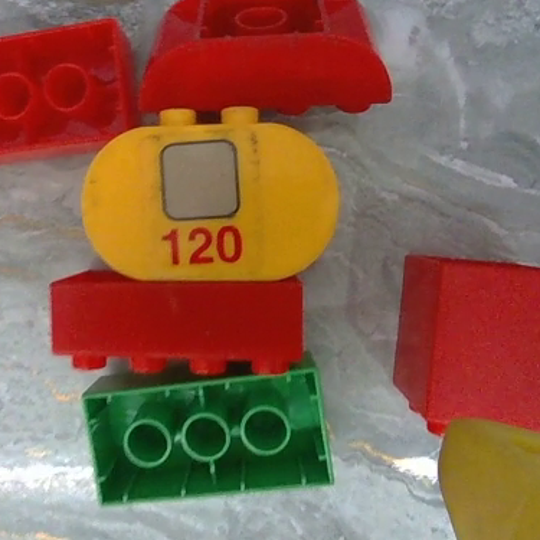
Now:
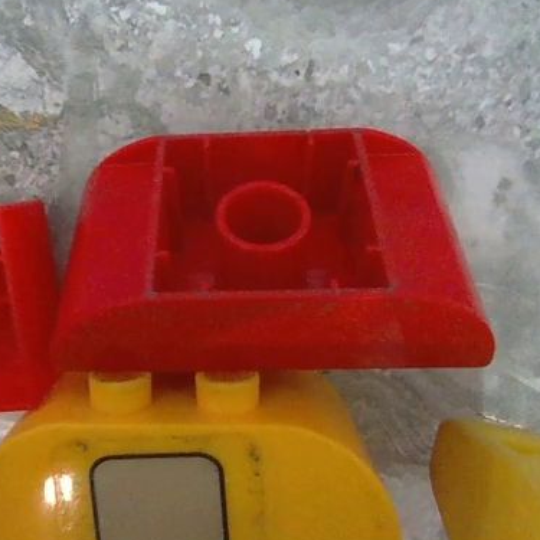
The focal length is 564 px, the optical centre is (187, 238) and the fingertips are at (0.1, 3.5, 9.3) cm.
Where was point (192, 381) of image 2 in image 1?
[219, 115]
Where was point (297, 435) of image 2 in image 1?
[278, 127]
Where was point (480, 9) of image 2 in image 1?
out of view
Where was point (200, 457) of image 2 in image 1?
[223, 142]
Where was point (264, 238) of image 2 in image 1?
[260, 25]
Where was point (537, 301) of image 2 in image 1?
[439, 105]
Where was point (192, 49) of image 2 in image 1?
out of view
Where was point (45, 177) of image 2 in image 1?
[130, 33]
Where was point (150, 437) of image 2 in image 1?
[194, 131]
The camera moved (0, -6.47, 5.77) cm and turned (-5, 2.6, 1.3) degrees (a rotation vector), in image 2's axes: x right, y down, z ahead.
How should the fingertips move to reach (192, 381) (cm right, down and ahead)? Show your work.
Match in image 1: (219, 115)
Lens distortion: small
Corrected for the turn = (219, 115) rotated by (5, -2.6, -1.3) degrees = (190, 62)
Shift in y = 62 - 381 = -319 px
Pixels from centre = 62 - 238 = -176 px
Depth = (focal length * move down - pixels from centre * move ahead) / shift = (564 * (-6.47) - (-176) * 5.77) / (-319) = (-3649.08 - (-1015.52)) / (-319) = -2633.56 / (-319) = 8.3 cm
Right of the camera = (x - centre x) * depth / focal length = (192 - 187) * 8.3 / 564 = 0.1 cm
Down from the camera = (y - centre y) * depth / focal length = (381 - 238) * 8.3 / 564 = 2.1 cm
From the fingertips = (right, down, depth) - fingertips = (0.1, 2.1, 8.3) - (0.1, 3.5, 9.3) = (0.0, -1.4, -1.0) cm
Would closing now pinch that exact spot? maybe
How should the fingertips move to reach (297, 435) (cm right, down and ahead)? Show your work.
Match in image 1: (278, 127)
Lens distortion: small
Corrected for the turn = (278, 127) rotated by (5, -2.6, -1.3) degrees = (250, 74)
Shift in y = 74 - 435 = -361 px
Pixels from centre = 74 - 238 = -164 px
Depth = (focal length * move down - pixels from centre * move ahead) / shift = (564 * (-6.47) - (-164) * 5.77) / (-361) = (-3649.08 - (-946.28)) / (-361) = -2702.8 / (-361) = 7.5 cm
Right of the camera = (x - centre x) * depth / focal length = (297 - 187) * 7.5 / 564 = 1.5 cm
Down from the camera = (y - centre y) * depth / focal length = (435 - 238) * 7.5 / 564 = 2.6 cm
From the fingertips = (right, down, depth) - fingertips = (1.5, 2.6, 7.5) - (0.1, 3.5, 9.3) = (1.4, -0.9, -1.8) cm
Would closing now pinch that exact spot? maybe
